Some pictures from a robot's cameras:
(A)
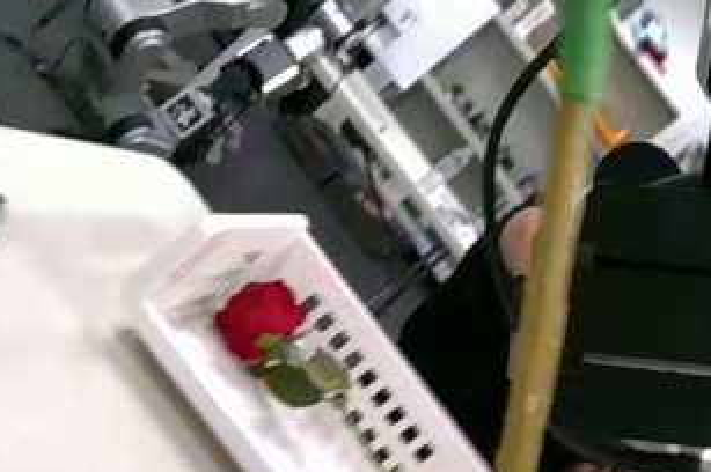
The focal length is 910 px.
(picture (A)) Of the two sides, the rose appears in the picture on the left.
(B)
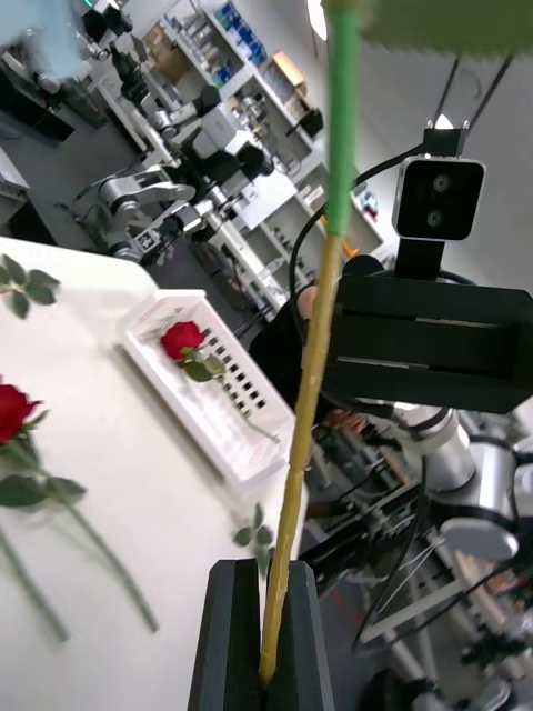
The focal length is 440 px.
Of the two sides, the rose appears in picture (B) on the left.
